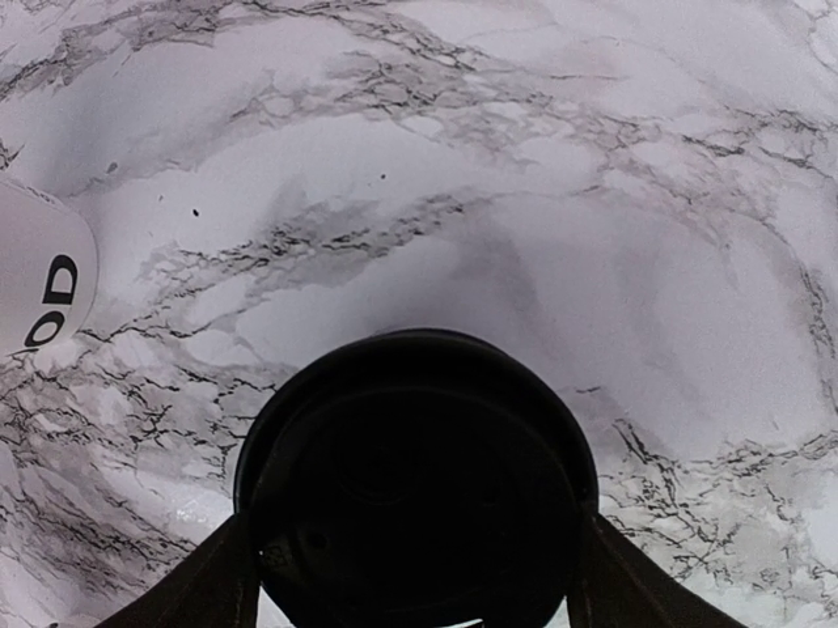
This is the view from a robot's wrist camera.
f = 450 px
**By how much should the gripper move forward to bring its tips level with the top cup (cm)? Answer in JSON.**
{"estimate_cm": 5.9}

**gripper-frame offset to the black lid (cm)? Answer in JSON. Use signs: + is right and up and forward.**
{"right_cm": 0.0, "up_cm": 2.0, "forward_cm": 0.2}

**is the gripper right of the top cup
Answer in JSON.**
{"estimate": true}

